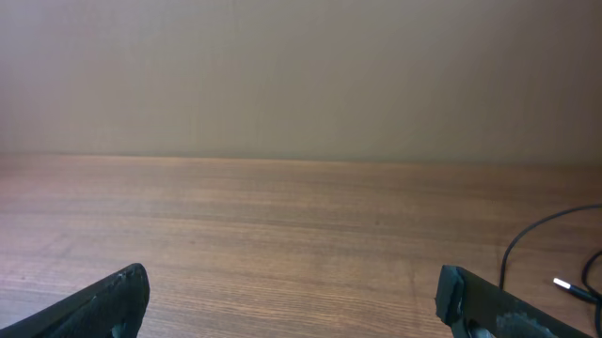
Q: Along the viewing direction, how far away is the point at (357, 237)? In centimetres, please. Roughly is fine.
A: 41 cm
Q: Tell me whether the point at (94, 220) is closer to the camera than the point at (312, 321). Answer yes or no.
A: no
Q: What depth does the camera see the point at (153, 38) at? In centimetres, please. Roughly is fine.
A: 59 cm
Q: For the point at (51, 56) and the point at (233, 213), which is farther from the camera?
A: the point at (51, 56)
